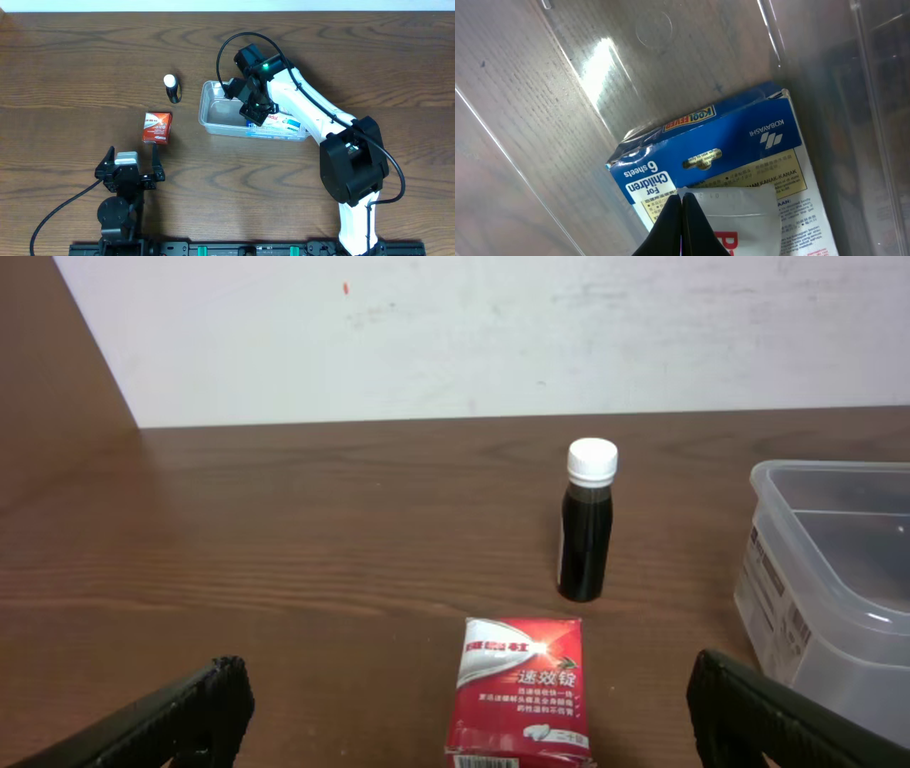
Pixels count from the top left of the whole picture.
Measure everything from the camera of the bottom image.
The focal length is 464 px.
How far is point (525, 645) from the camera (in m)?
0.228
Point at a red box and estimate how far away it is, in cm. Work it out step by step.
Location: (519, 681)
Opposite edges: (457, 692), (585, 692)
Span in the image = 585 - 457 = 128 px
Real span ≈ 5.7 cm
Depth = focal length * real span / span in the image = 464 * 5.7 / 128 = 20.7 cm
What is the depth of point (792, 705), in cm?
6.9
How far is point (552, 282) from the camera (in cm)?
50.1
